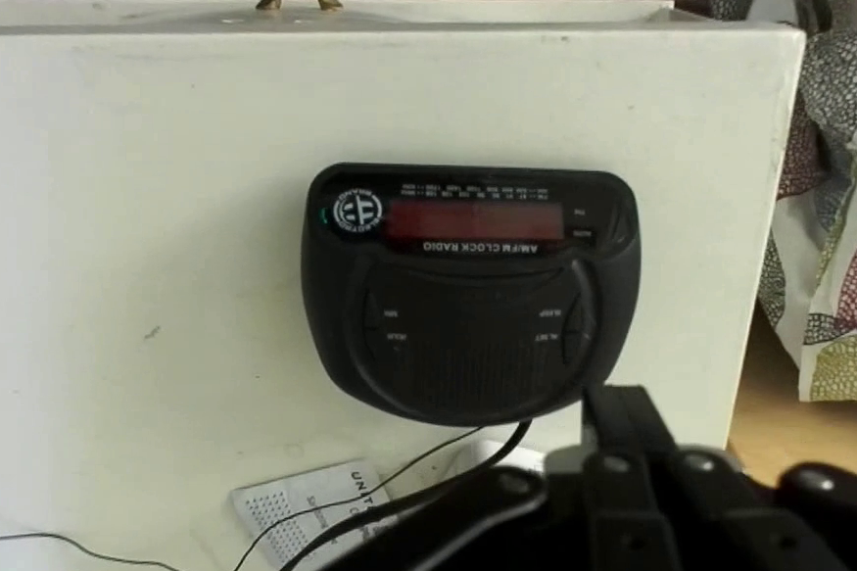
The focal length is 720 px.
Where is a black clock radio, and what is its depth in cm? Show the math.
Position in the image: (466, 371)
Edges: (303, 291), (636, 302)
Apparent span = sqrt((636 - 303)**2 + (302 - 291)**2) = 333 px
Physical span ~ 13.2 cm
Depth = focal length * physical span / apparent span = 720 * 13.2 / 333 = 28.5 cm
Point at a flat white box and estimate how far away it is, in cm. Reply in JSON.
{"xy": [329, 490], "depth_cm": 37.4}
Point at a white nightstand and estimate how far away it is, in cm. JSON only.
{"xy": [105, 233], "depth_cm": 30.4}
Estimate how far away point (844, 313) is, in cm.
42.8
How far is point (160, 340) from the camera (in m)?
0.33
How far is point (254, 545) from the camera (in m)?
0.39
